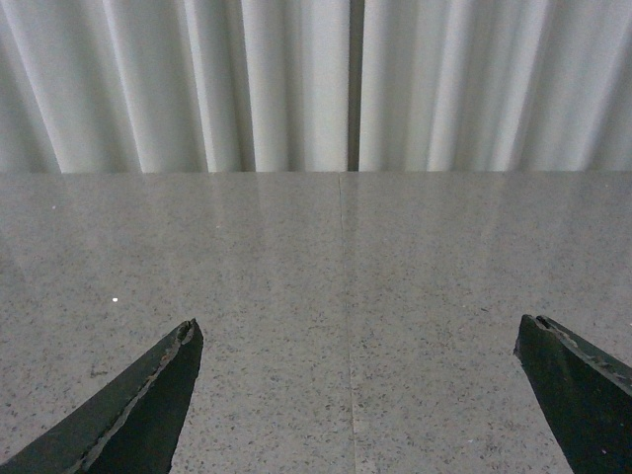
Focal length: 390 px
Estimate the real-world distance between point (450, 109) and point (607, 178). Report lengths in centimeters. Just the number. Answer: 28.0
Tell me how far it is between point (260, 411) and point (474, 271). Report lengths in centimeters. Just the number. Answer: 25.8
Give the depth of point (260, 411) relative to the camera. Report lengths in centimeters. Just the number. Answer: 26.0
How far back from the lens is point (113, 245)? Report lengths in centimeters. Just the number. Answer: 45.5
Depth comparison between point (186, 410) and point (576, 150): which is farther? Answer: point (576, 150)
